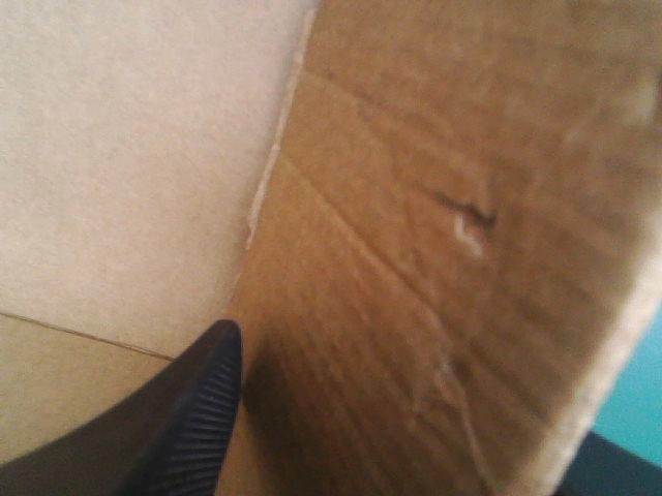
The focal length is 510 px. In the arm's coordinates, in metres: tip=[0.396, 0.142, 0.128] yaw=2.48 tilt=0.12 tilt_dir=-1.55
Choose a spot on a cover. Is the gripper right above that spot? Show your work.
Cover: at (414, 207)
Spot straight below the gripper: (335, 358)
Gap right in the image ~ 0.013 m
Gap up in the image ~ 0.045 m
Image right, in the arm's axes = (cos(yaw), sin(yaw)) = (cos(2.48), sin(2.48)) = (-0.789, 0.614)
Image up, in the arm's axes = (-sin(yaw), cos(yaw)) = (-0.614, -0.789)
Move = gap right * image right + gap up * image up = 0.013 * (-0.789, 0.614) + 0.045 * (-0.614, -0.789) = (-0.038, -0.028) m
Goal = tip + move = (0.396, 0.142) + (-0.038, -0.028) = (0.358, 0.114) m
Distance to move = sqrt((-0.038)**2 + (-0.028)**2) = 0.047 m
Lined up (within 0.02 m)? 0.047 >= 0.02, so no
